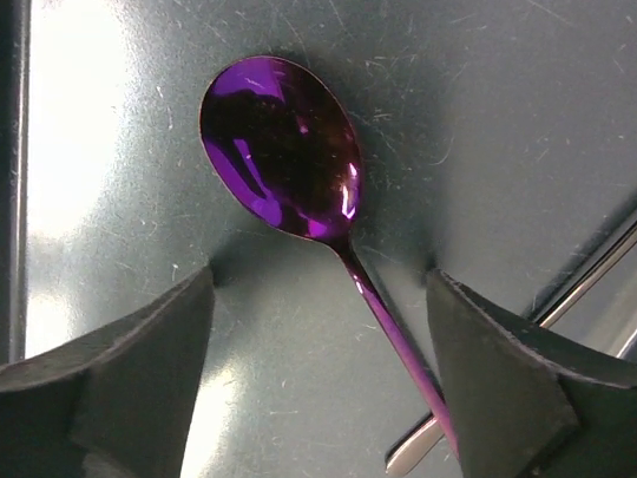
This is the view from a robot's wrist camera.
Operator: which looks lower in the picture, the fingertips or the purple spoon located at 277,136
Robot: the fingertips
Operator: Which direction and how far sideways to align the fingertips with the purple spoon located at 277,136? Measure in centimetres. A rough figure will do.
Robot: 1 cm left
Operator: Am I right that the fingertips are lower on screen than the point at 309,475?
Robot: no
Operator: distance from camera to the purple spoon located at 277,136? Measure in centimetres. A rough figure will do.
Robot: 12 cm
